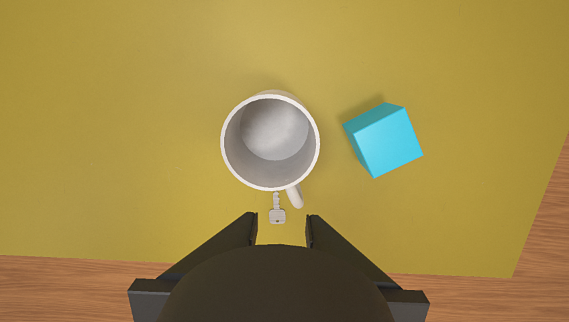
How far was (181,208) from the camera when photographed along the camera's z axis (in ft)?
1.05

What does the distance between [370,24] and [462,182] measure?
0.685 ft

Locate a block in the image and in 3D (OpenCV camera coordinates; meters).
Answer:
(383, 139), at (0.091, -0.020, 0.240)

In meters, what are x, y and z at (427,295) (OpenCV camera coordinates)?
(0.686, 0.647, 1.254)

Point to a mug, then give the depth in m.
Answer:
[271,143], 0.290 m

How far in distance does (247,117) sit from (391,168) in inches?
6.09

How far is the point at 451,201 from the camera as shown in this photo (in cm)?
31.5

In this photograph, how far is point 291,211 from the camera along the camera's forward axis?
320mm

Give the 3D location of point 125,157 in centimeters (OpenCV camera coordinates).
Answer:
(-18.3, -0.4, 30.0)

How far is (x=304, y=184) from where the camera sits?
30.9 cm

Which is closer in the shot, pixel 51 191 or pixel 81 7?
pixel 81 7

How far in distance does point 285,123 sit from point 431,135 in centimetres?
16.3

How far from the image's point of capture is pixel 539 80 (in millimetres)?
271

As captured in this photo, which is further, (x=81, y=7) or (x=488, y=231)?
(x=488, y=231)

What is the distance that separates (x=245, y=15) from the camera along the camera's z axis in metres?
0.26

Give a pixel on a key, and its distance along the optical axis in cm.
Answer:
(276, 211), 31.7 cm

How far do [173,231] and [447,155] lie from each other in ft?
1.12

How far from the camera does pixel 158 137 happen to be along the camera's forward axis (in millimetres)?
293

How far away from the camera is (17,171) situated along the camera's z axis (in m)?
0.31

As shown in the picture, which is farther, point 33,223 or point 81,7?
point 33,223
